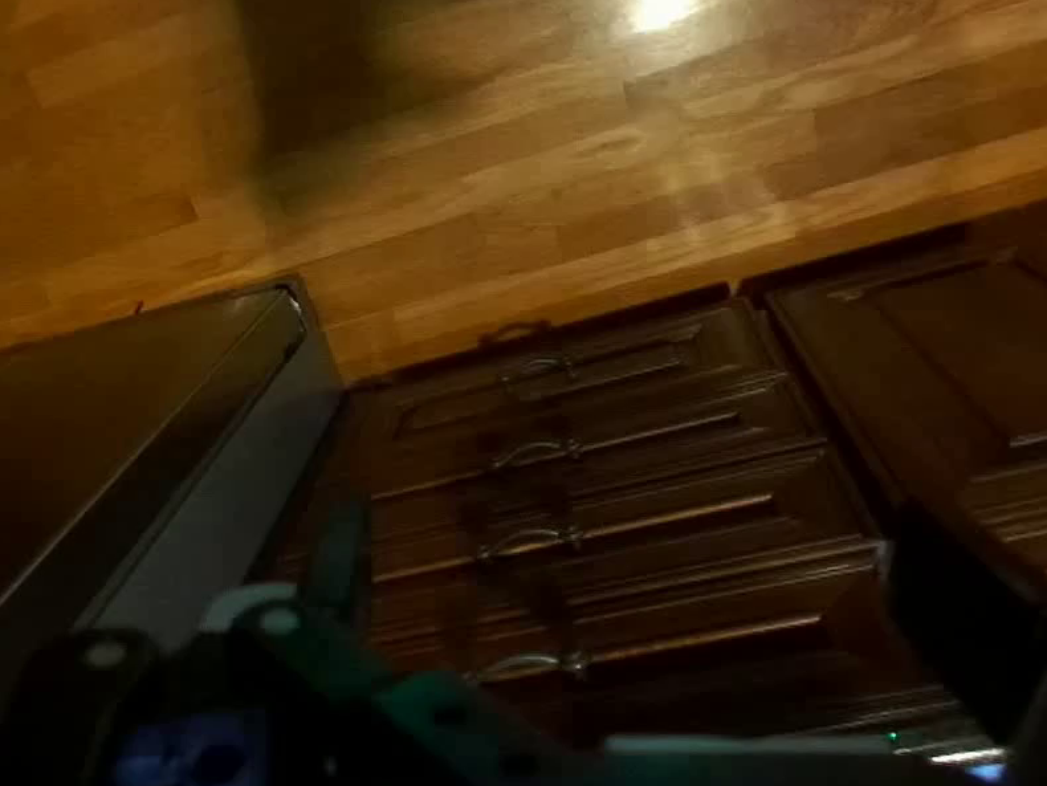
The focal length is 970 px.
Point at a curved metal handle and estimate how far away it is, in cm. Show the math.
Pixel: (532, 537)
Edges: (477, 549), (582, 532)
Size in the image = sqrt((582 - 477)**2 + (549 - 532)**2) = 106 px
True size ~ 9.2 cm
Distance from the camera = focal length * true size / size in the image = 970 * 9.2 / 106 = 84.2 cm
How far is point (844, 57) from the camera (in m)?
1.178
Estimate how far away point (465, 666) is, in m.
0.700
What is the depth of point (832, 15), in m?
1.159
